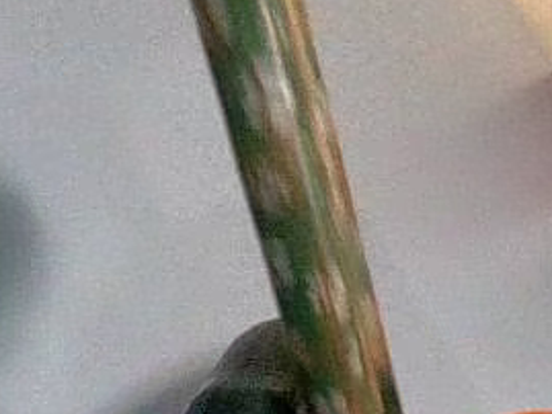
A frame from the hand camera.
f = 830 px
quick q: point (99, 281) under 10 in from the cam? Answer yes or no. Yes
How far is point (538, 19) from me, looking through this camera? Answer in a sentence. Point (538, 19) sits 33.8 in from the camera.
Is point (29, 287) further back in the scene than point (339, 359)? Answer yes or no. Yes
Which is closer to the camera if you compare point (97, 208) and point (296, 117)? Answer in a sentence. Of point (97, 208) and point (296, 117), the shallower in depth is point (296, 117).
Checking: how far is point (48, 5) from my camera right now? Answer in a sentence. Seen from the camera, point (48, 5) lies at a depth of 9.0 in.
